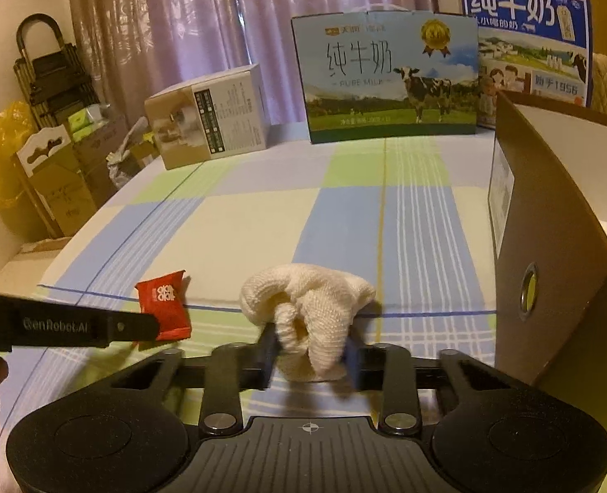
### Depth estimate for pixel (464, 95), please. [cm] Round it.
39

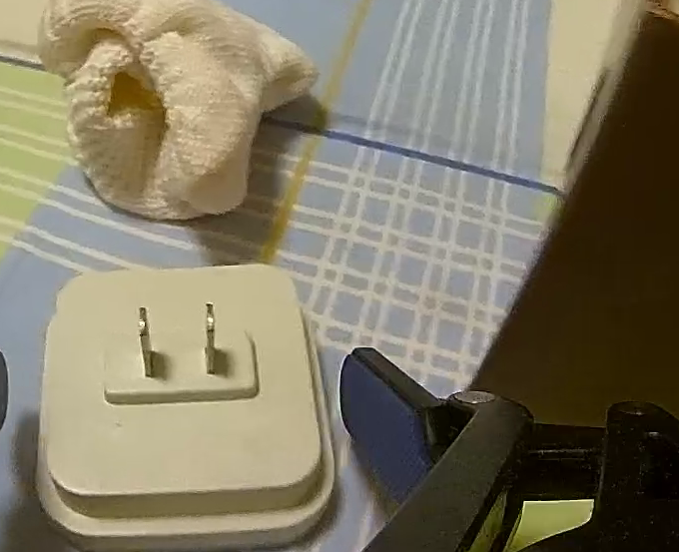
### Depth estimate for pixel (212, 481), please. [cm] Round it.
13

